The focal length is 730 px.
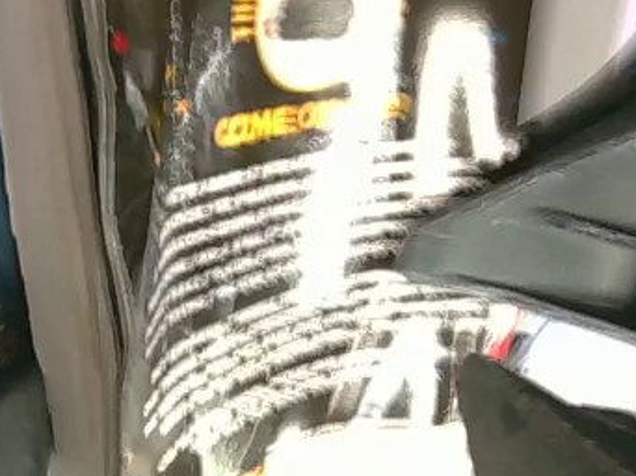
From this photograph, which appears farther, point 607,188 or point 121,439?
point 607,188

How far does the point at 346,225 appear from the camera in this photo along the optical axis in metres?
0.174

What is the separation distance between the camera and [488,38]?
0.181 m

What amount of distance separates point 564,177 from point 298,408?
0.282 feet

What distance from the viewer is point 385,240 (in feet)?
0.601

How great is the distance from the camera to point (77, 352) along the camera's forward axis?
0.124 m

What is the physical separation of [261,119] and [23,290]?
0.187 ft

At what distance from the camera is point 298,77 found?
15.1 centimetres

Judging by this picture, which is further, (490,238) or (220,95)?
(490,238)

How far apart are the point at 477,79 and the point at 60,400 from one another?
0.402ft

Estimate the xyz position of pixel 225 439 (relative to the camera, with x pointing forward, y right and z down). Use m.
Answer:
(0.162, -0.021, 0.046)

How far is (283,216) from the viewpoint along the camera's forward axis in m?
0.160

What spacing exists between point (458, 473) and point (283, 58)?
13.8 centimetres

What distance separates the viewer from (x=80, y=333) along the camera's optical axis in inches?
4.83

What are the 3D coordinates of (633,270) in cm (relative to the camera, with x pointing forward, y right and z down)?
(19.2, 8.0, 0.9)

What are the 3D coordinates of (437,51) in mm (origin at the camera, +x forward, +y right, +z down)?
(175, 27, -43)

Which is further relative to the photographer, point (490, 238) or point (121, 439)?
point (490, 238)

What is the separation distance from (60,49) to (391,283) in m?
0.108

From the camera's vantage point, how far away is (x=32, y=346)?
13.8 centimetres

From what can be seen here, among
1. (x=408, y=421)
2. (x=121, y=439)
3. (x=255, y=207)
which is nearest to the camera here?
(x=121, y=439)

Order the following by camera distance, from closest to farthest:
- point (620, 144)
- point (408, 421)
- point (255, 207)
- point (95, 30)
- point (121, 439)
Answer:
point (95, 30) → point (121, 439) → point (255, 207) → point (620, 144) → point (408, 421)

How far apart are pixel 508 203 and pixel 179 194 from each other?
3.49 inches

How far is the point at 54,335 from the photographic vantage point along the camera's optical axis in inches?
4.94
